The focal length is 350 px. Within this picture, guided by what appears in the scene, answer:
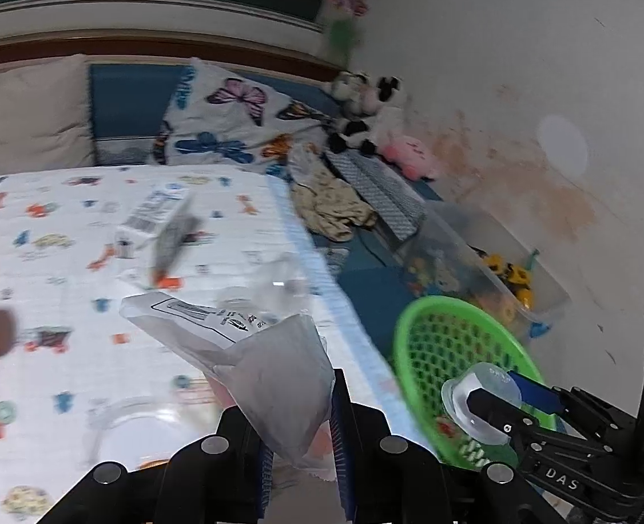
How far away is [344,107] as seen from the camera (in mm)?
1360

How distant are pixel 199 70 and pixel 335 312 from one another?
3.342 feet

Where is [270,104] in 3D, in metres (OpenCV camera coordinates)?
(-0.172, -0.551, 1.134)

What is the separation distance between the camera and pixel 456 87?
110.6cm

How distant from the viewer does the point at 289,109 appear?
3.884 feet

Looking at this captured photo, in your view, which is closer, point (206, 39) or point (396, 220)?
point (396, 220)

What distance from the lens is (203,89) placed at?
1010mm

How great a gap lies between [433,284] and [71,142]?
1.14 metres

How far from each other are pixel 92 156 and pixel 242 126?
0.51m

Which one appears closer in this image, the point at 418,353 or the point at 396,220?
the point at 418,353

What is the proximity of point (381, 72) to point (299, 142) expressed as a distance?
59.4 cm

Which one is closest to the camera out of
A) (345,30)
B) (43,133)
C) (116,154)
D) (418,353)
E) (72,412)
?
(72,412)

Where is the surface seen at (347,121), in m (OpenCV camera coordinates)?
(0.108, -0.567, 1.346)

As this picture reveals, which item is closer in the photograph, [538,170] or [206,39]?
[538,170]

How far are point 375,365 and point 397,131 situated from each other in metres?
1.10

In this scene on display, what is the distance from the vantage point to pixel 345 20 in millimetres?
1575

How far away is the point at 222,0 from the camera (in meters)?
1.48

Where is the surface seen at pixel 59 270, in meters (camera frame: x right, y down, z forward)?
(-0.269, 0.003, 0.290)

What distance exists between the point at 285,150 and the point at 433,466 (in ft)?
3.95

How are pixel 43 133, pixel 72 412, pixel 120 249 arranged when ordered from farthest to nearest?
pixel 43 133 > pixel 120 249 > pixel 72 412

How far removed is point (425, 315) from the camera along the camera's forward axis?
438 mm

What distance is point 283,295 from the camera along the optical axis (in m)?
0.38

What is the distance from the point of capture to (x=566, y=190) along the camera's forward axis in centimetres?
81.9
